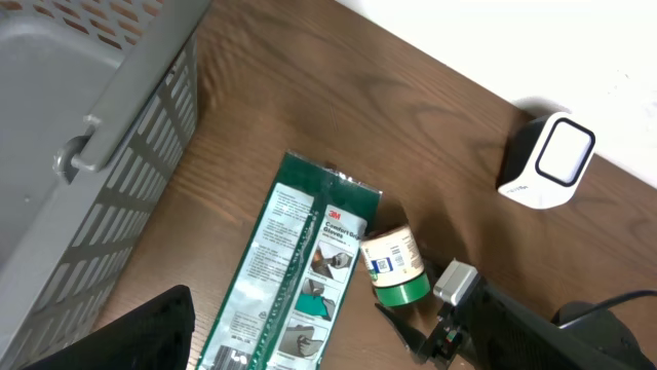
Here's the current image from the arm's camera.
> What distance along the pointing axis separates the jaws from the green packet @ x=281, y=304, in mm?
220 mm
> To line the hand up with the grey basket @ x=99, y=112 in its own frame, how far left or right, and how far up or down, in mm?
95 mm left and 39 mm up
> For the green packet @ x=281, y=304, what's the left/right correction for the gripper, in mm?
58 mm left
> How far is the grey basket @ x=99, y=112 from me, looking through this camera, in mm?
136 mm
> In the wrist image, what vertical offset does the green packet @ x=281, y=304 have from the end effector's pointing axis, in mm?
227 mm down
